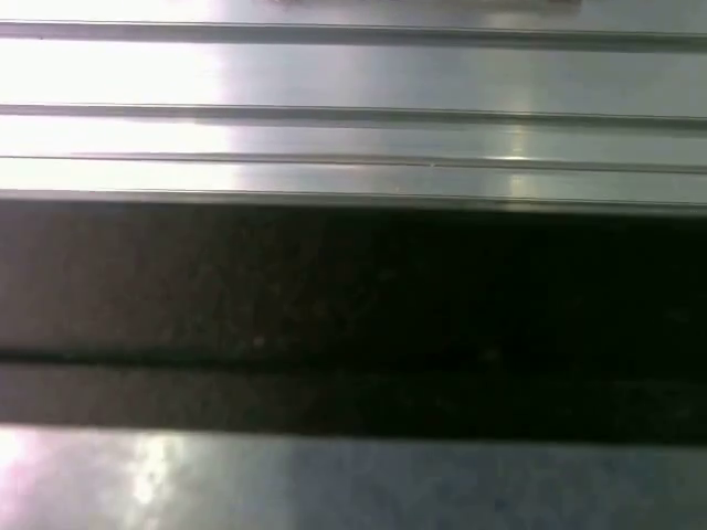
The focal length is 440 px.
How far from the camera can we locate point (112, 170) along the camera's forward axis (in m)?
0.205

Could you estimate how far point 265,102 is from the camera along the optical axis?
20.4 centimetres

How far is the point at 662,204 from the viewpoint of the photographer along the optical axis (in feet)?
0.661

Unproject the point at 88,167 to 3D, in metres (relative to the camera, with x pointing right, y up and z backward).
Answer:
(-0.123, 0.048, -0.204)

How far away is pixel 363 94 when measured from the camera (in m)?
0.204

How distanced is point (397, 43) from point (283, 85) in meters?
0.057

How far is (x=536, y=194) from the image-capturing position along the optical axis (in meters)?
0.203

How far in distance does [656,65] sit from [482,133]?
0.087m

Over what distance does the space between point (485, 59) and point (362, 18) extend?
60 millimetres

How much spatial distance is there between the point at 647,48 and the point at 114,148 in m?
0.254

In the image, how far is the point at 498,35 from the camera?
0.666ft

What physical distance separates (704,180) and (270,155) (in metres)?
0.202

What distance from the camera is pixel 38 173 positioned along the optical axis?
8.06 inches

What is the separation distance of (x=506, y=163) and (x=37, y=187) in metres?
0.221

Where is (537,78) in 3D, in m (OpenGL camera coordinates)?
(0.087, 0.089, -0.203)

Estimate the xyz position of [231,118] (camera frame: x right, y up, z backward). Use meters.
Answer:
(-0.056, 0.071, -0.204)

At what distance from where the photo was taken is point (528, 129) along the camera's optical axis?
0.203 metres

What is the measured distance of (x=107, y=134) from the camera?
8.04 inches
